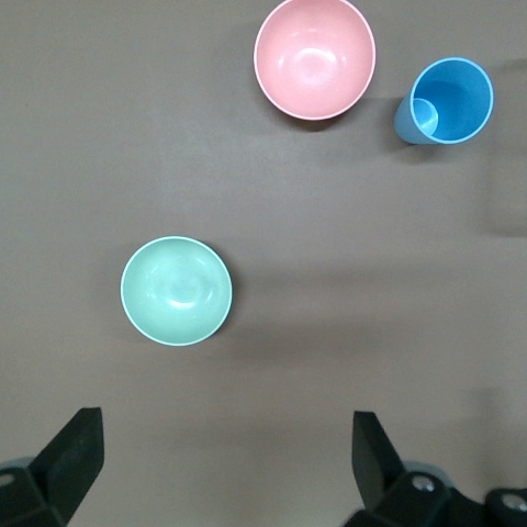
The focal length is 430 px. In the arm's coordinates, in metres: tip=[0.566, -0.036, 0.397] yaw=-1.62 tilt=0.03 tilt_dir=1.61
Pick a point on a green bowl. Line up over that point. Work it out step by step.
Green bowl: pixel (175, 282)
Where the gripper would land: (258, 273)
Error right in the picture ≈ -0.111 m
Error up in the picture ≈ -0.009 m
Picture right, in the arm's axes = (cos(yaw), sin(yaw)) = (cos(-1.62), sin(-1.62)) = (-0.049, -0.999)
Picture up, in the arm's axes = (-sin(yaw), cos(yaw)) = (0.999, -0.049)
Move = error right × picture right + error up × picture up = -0.111 × (-0.049, -0.999) + (-0.009) × (0.999, -0.049) = (-0.004, 0.111) m
New position = tip + move = (0.566, -0.036) + (-0.004, 0.111) = (0.562, 0.075) m
Distance to move = √((-0.004)² + 0.111²) = 0.111 m
Lined up before the move (within 0.02 m)? 0.111 ≥ 0.02, so no
